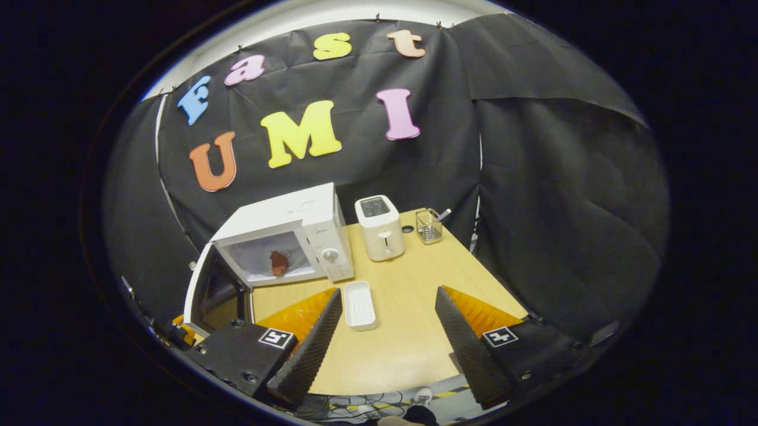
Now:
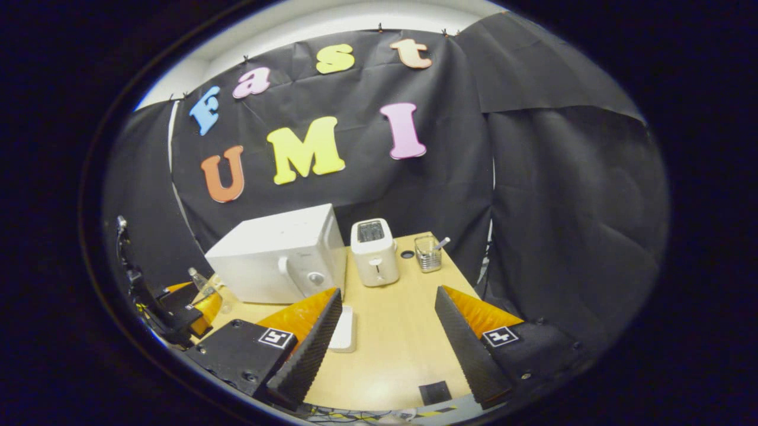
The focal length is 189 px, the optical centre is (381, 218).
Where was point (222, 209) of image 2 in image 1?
[212, 198]
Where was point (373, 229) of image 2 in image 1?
[374, 206]
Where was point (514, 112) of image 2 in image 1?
[502, 100]
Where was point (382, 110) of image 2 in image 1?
[378, 95]
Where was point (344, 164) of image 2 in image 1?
[341, 145]
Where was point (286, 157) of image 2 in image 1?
[281, 140]
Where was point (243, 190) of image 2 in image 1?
[235, 177]
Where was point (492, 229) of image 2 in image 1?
[479, 206]
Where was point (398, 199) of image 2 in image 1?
[392, 178]
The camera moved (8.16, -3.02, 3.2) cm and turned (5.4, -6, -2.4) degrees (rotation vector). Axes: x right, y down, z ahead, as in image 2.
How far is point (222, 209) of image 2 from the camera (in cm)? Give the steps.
In image 1: (212, 198)
Lens distortion: too large to triangulate
Depth: about 75.7 cm
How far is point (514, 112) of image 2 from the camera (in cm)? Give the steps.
In image 1: (502, 100)
Lens distortion: too large to triangulate
Depth: about 52.8 cm
